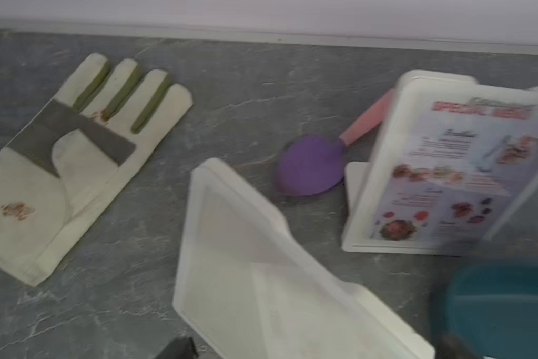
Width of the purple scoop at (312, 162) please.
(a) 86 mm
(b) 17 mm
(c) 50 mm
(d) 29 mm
a
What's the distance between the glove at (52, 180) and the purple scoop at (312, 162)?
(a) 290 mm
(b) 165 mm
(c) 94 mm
a
